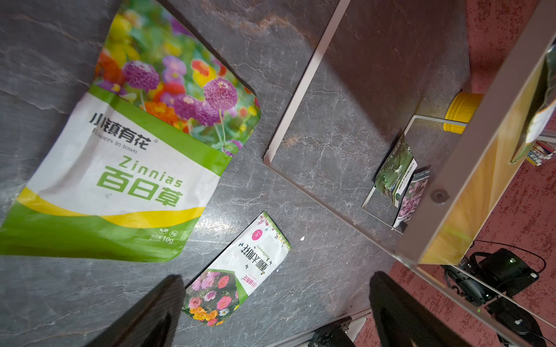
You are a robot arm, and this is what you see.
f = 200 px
the seed bag at (x=217, y=293) forward distance from tips along the tool axis = 3.8 inches
tool-frame up/down offset to the seed bag at (x=217, y=293) = 6.2 inches down
left or right from the jaws to the seed bag at (x=217, y=293) = Left
